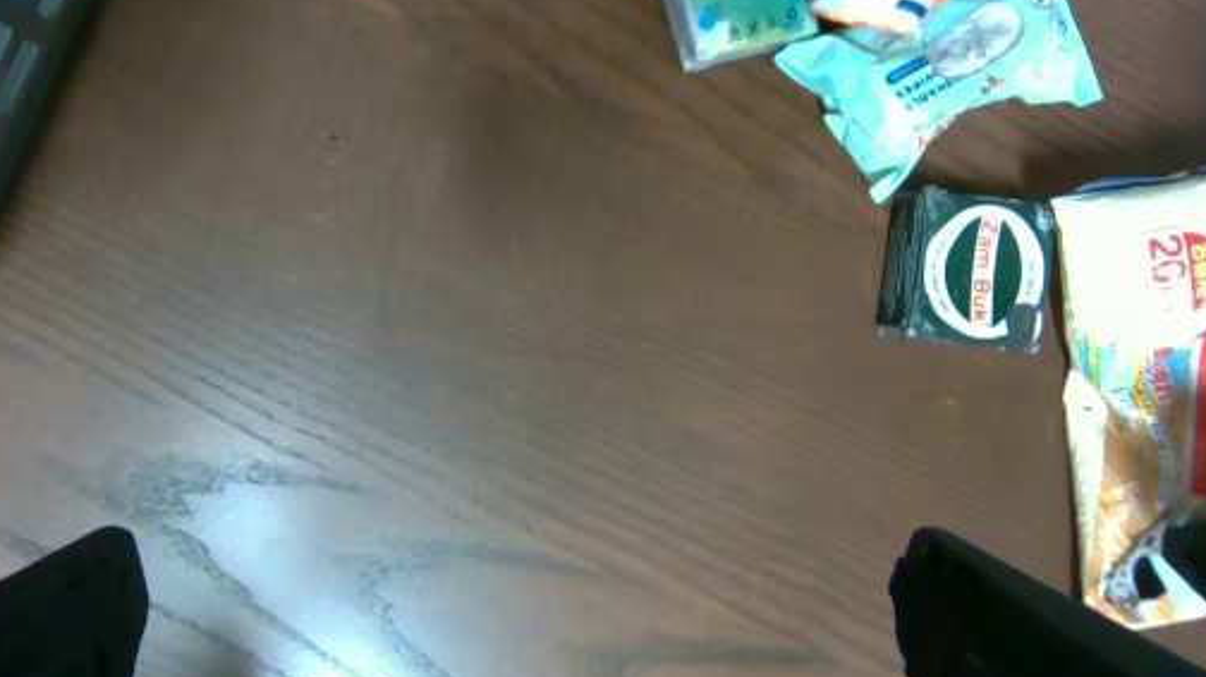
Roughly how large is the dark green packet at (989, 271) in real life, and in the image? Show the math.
Physical size ~ 6.5 cm
Edge pixels: (887, 257), (1046, 280)
Apparent size = sqrt((1046 - 887)**2 + (280 - 257)**2) = 161 px
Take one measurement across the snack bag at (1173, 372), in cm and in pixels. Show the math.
Physical size ~ 19.8 cm
Edge pixels: (1162, 180), (1188, 617)
Apparent size = sqrt((1188 - 1162)**2 + (617 - 180)**2) = 438 px
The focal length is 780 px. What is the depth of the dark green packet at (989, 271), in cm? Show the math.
Distance = focal length * physical size / apparent size = 780 * 6.5 / 161 = 31.5 cm
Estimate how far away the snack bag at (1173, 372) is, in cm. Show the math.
Distance = focal length * physical size / apparent size = 780 * 19.8 / 438 = 35.3 cm
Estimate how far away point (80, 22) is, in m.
0.289
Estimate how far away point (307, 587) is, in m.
0.317
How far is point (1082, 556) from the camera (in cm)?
35.7
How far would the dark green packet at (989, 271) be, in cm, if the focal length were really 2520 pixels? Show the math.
Distance = focal length * physical size / apparent size = 2520 * 6.5 / 161 = 101.7 cm
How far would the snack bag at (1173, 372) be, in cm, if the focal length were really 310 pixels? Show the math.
Distance = focal length * physical size / apparent size = 310 * 19.8 / 438 = 14.0 cm
